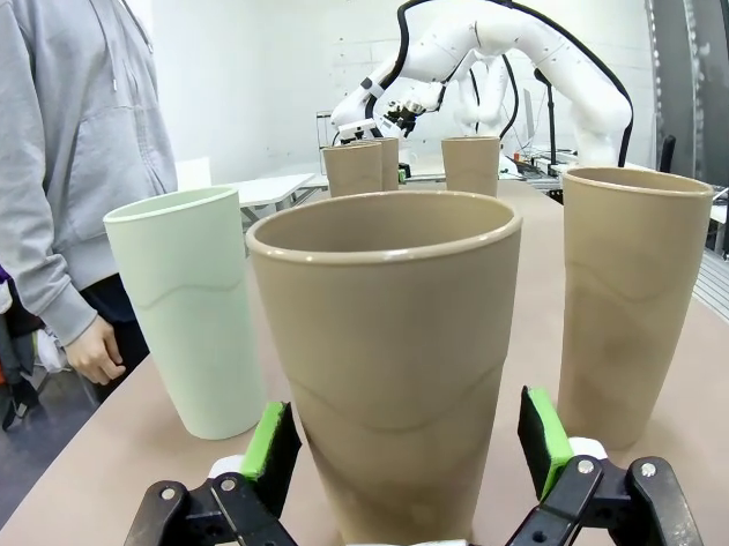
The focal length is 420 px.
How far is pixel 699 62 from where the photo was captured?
240.9 centimetres

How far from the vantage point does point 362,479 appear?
0.411 feet

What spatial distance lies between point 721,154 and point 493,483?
378.4 cm

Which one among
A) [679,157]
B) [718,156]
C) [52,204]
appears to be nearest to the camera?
[52,204]

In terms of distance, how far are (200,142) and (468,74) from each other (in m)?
1.755

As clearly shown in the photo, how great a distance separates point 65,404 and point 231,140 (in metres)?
2.018

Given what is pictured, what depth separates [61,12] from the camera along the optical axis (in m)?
0.423

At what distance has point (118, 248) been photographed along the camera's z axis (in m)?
0.208

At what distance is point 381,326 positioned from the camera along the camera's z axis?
9.8 cm

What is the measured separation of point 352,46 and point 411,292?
152.27 inches

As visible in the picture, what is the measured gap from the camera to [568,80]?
0.825 m

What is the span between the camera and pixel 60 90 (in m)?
0.455

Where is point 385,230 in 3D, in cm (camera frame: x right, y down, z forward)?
(0.8, -1.7, 16.8)

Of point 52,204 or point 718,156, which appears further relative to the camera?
point 718,156

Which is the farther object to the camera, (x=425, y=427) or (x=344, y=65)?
(x=344, y=65)

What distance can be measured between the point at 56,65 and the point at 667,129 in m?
4.507

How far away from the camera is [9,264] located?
42.8cm

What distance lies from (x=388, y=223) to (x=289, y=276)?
7.5cm

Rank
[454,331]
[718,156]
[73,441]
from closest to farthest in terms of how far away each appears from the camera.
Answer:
[454,331] < [73,441] < [718,156]

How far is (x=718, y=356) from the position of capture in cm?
27.1

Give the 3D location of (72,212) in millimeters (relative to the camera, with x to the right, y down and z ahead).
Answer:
(-434, -91, 514)

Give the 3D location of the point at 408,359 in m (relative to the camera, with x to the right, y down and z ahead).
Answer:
(0.011, 0.021, 0.102)

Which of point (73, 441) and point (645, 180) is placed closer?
point (645, 180)
